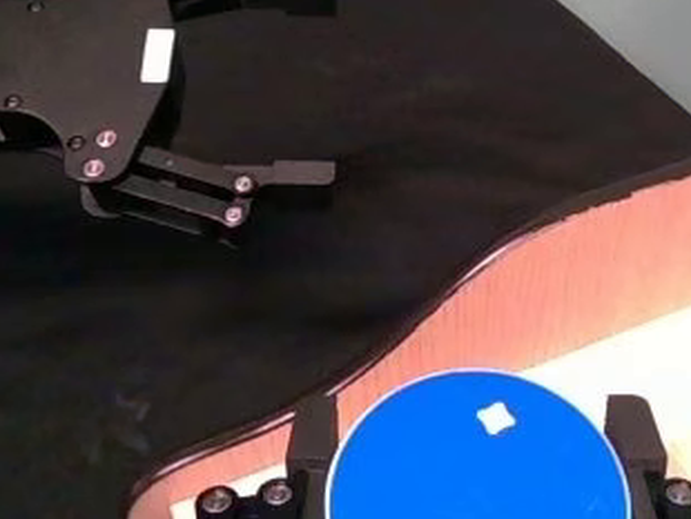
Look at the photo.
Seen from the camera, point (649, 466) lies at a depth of 0.145 m.
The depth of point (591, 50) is 0.516 m.
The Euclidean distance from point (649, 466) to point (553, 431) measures 0.017 m.
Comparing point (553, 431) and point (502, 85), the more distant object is point (502, 85).
